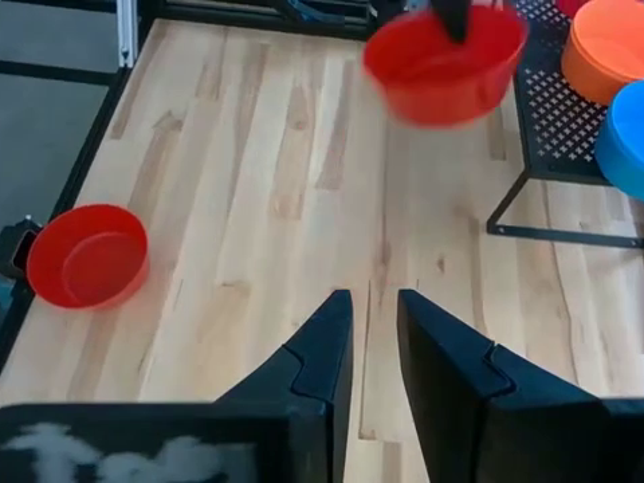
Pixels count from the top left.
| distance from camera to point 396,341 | 18.5 inches |
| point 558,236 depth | 20.9 inches |
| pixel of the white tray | white tray not visible |
